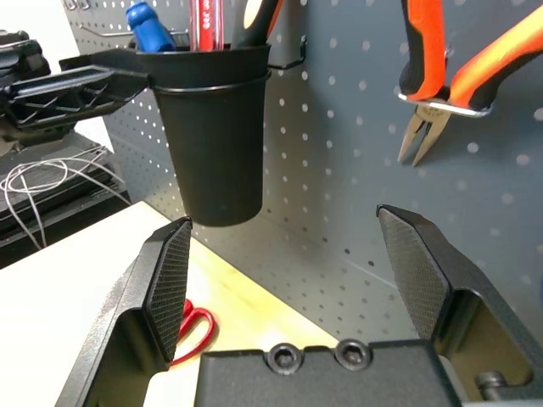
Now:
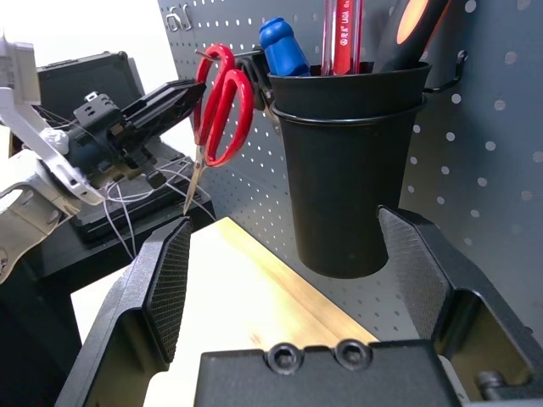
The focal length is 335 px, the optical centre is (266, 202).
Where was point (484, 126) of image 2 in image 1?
[324, 98]
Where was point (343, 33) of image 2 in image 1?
[205, 18]
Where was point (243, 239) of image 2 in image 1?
[158, 221]
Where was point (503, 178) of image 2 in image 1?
[342, 140]
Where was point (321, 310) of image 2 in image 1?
[230, 279]
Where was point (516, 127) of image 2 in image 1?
[344, 98]
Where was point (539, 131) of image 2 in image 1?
[357, 100]
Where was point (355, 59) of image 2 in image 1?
[219, 41]
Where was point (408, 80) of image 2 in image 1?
[249, 55]
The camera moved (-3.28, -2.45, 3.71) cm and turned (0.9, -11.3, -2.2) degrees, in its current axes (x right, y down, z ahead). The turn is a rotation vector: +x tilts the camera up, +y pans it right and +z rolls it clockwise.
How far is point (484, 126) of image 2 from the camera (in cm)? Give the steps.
Same point in image 1: (324, 98)
Lens distortion: small
Corrected for the turn = (324, 98) rotated by (-0.9, 11.3, 2.2) degrees = (399, 102)
Shift in x = 399 − 484 = -85 px
Pixels from centre = 399 − 266 = 133 px
Depth = (focal length × move right − pixels from centre × move ahead) ÷ shift = (335 × (-3.28) − 133 × 3.71) ÷ (-85) = (-1098.8 − 493.43) ÷ (-85) = -1592.23 ÷ (-85) = 18.7 cm
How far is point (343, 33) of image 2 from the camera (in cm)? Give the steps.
Same point in image 1: (205, 18)
Lens distortion: small
Corrected for the turn = (205, 18) rotated by (-0.9, 11.3, 2.2) degrees = (279, 26)
Shift in x = 279 − 343 = -64 px
Pixels from centre = 279 − 266 = 13 px
Depth = (focal length × move right − pixels from centre × move ahead) ÷ shift = (335 × (-3.28) − 13 × 3.71) ÷ (-64) = (-1098.8 − 48.23) ÷ (-64) = -1147.03 ÷ (-64) = 17.9 cm
